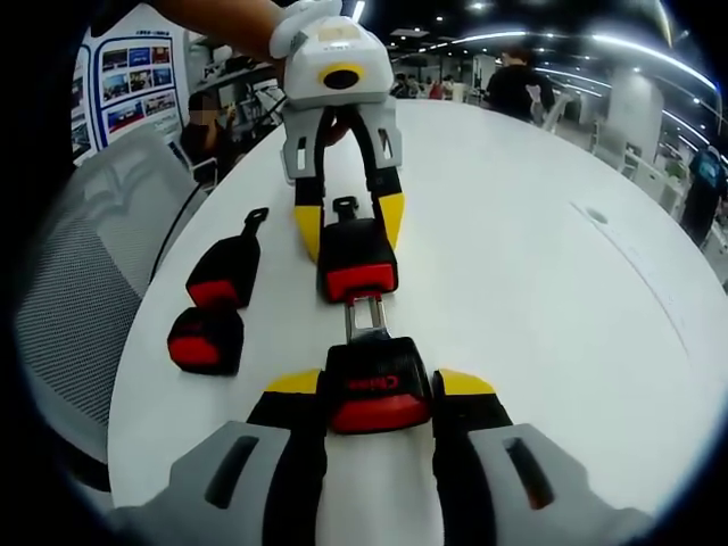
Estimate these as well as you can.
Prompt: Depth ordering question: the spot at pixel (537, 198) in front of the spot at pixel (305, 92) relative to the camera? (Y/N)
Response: N.

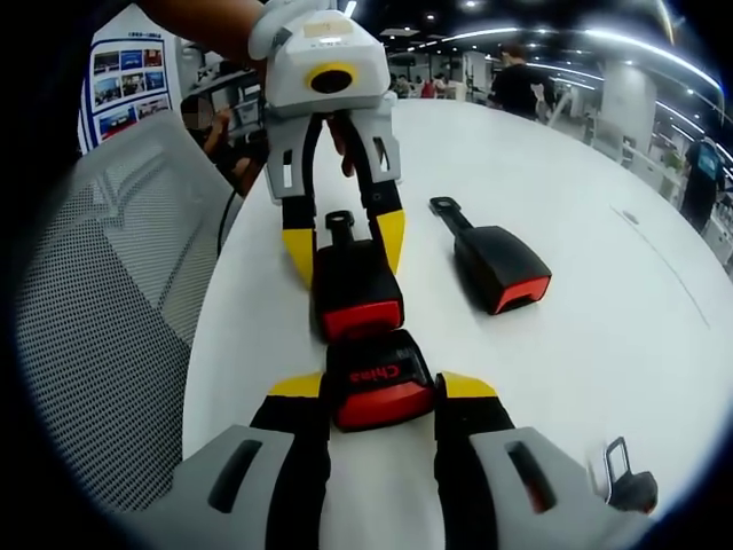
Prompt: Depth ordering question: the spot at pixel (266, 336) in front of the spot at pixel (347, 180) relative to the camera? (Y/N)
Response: Y.

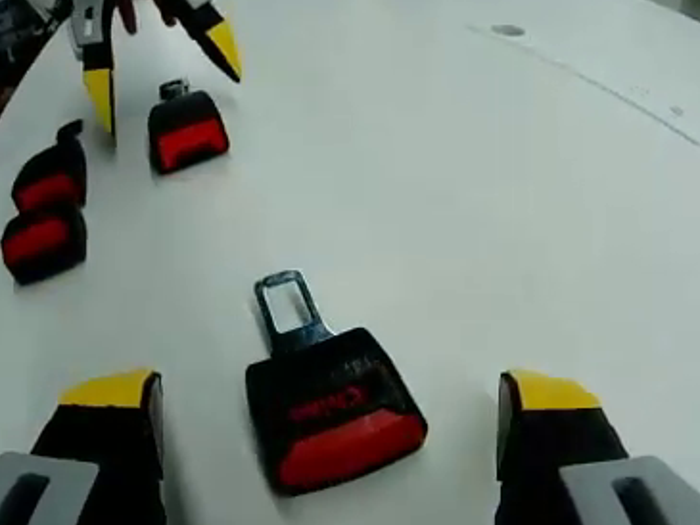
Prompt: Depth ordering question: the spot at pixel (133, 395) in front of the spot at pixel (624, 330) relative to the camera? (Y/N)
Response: Y.

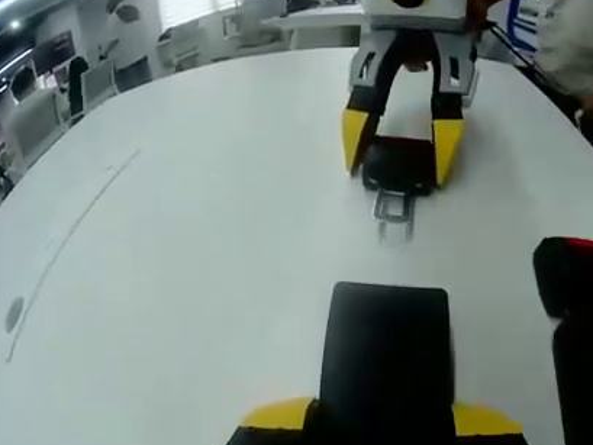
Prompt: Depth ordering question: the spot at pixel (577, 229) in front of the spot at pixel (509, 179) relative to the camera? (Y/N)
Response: Y.

